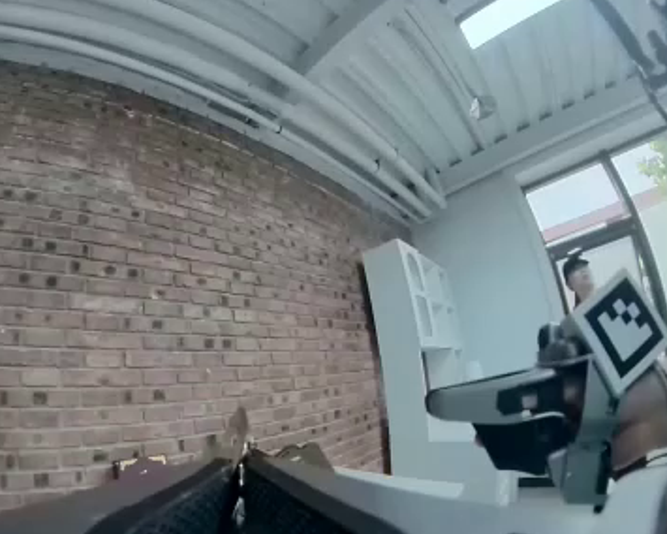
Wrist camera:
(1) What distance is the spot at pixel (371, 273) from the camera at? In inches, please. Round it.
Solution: Close to 73 in.
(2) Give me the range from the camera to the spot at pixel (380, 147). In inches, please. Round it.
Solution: I'd estimate 76 in.
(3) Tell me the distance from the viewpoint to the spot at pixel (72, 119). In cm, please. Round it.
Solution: That's 77 cm.
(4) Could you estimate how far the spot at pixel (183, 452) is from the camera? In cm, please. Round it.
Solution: The depth is 69 cm.
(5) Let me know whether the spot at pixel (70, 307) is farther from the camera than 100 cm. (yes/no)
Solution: no
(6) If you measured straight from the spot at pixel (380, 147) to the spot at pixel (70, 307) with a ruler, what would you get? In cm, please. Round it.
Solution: 195 cm
